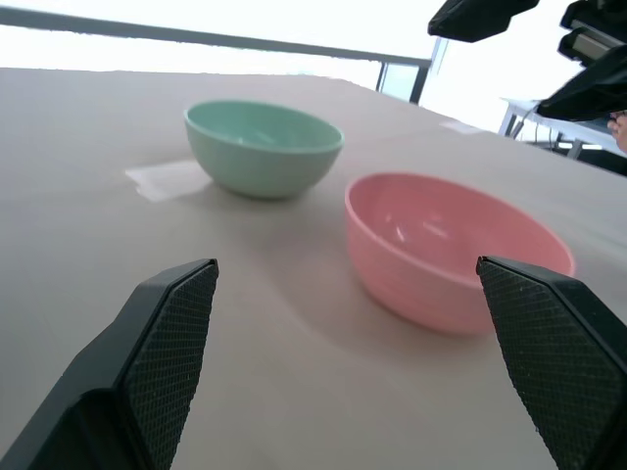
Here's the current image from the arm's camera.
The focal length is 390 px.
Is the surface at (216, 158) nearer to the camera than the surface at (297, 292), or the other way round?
the surface at (297, 292)

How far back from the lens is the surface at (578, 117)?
7.7 inches

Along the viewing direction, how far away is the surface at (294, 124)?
14.6 inches

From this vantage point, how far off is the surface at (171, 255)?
9.7 inches

